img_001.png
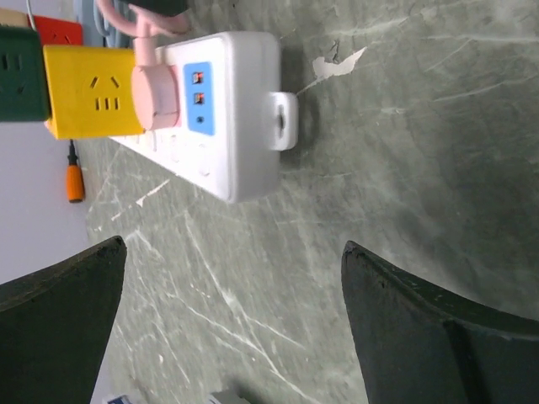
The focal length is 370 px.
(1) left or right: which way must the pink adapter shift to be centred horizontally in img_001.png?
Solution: Right.
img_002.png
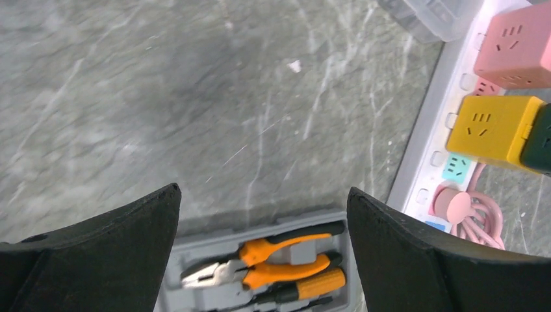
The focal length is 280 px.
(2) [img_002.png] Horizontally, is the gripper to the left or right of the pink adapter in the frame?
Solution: Left.
